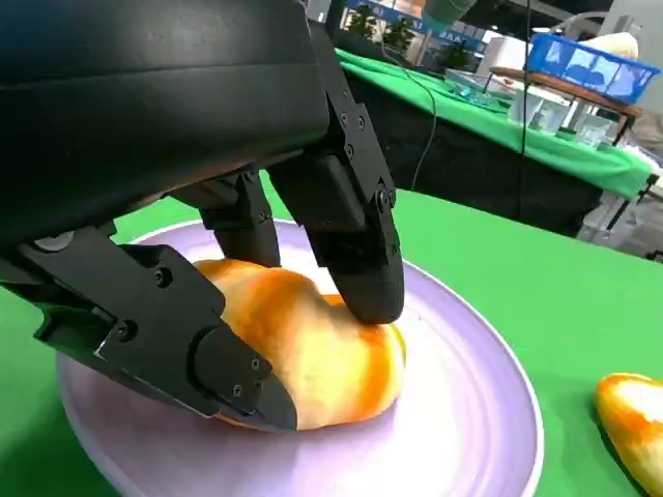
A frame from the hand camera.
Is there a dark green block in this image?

no

Work out how far pixel (577,404) is from the camera's viewpoint. Use a full sentence.

Along the camera's viewing axis, pixel (577,404) is 0.218 m out.

Where in the image do you see the round lilac plate, and how far from the camera (in meters)?

(487,415), 0.180 m

